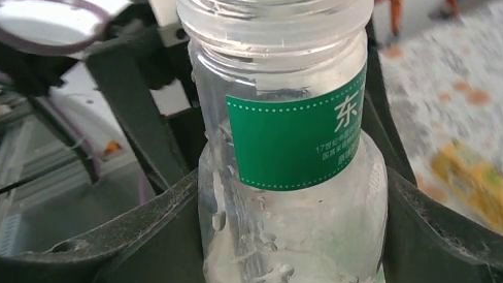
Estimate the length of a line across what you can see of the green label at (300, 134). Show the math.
Physical size ≈ 3.3 cm
Edges: (235, 149), (360, 121)
Size in the image = √((360 − 235)² + (149 − 121)²) = 128 px
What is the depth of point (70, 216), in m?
0.792
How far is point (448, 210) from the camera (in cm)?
10.0
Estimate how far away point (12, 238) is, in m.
0.795
